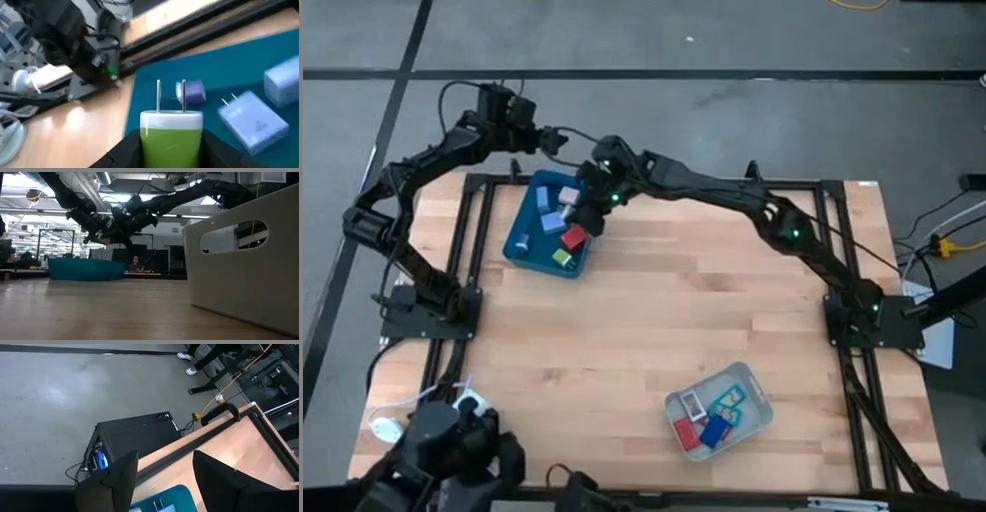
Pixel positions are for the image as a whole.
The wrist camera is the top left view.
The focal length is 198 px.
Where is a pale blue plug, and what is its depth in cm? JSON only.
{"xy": [255, 125], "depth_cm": 20.5}
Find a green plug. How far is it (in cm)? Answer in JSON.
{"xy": [170, 155], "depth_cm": 8.6}
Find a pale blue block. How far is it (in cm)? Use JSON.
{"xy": [298, 75], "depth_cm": 19.5}
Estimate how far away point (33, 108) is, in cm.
44.1
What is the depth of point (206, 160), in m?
0.086
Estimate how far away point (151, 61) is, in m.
0.366
